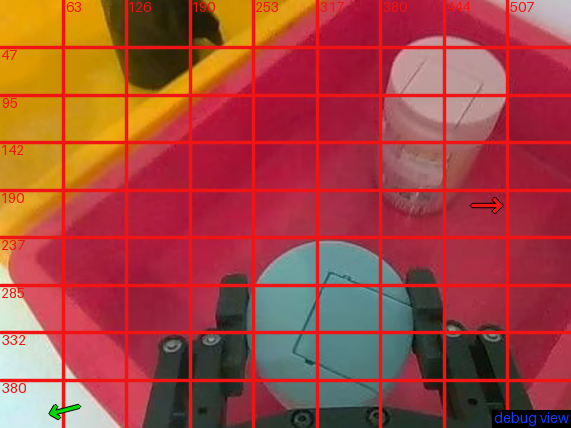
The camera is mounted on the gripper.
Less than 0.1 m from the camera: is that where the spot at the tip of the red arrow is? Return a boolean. False
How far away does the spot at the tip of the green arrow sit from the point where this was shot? 0.249 m
